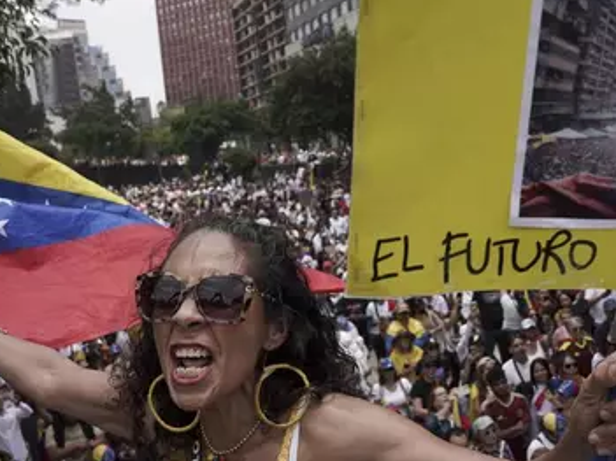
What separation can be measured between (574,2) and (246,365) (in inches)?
38.1

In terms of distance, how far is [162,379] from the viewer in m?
2.16

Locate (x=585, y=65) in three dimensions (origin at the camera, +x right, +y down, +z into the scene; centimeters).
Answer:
(43, -25, 146)

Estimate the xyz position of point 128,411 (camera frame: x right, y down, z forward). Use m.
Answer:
(-0.41, 0.42, 2.25)

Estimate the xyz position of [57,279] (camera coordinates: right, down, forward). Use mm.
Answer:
(-954, 189, 3726)

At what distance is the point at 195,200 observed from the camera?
38.3m

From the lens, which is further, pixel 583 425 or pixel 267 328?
pixel 267 328

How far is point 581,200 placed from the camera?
1.52m

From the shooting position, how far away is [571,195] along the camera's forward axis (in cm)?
151

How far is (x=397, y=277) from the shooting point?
63.1 inches

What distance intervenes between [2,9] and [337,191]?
2556 cm

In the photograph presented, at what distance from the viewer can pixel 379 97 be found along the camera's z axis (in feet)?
4.94

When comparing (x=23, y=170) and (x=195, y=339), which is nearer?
(x=195, y=339)

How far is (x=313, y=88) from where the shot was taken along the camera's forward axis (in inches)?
1887

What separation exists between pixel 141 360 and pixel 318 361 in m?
0.43

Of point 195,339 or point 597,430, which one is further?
point 195,339

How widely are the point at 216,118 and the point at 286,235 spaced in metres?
73.5

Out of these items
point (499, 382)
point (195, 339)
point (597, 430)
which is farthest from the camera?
point (499, 382)

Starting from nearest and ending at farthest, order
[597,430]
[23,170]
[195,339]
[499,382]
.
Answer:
[597,430]
[195,339]
[23,170]
[499,382]

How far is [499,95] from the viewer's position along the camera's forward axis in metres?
1.49

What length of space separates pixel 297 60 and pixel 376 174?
157 feet

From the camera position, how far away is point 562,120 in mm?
1482

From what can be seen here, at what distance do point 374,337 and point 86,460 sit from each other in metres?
5.61
